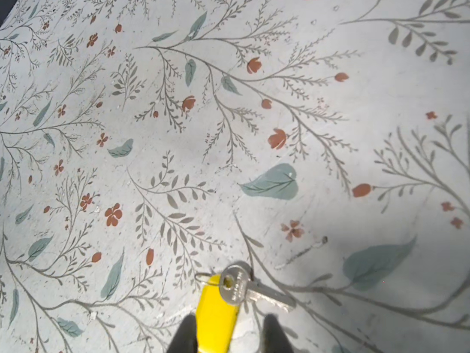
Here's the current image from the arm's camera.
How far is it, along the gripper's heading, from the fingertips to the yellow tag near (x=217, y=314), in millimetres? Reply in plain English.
The yellow tag near (x=217, y=314) is 39 mm ahead.
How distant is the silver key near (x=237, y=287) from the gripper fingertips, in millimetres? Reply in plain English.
The fingertips are 55 mm from the silver key near (x=237, y=287).
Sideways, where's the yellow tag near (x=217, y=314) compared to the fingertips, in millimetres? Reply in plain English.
Estimate: 5 mm left.
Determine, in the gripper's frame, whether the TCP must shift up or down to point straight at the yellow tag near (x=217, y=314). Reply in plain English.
In the end effector's frame, the vertical direction toward the yellow tag near (x=217, y=314) is down.
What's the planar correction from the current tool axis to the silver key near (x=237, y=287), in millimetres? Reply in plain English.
Aligning the claw with the silver key near (x=237, y=287) in the tool frame takes 5 mm right and 31 mm down.
